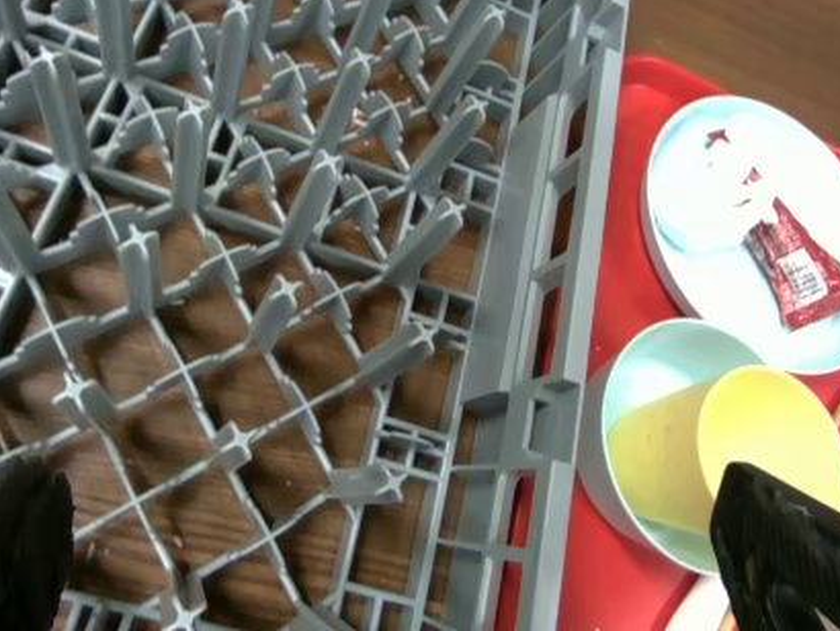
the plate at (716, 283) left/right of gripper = right
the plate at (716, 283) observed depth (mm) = 402
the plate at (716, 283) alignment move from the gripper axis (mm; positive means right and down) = [196, 115]
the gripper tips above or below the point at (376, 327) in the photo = below
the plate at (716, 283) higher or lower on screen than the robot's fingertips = higher
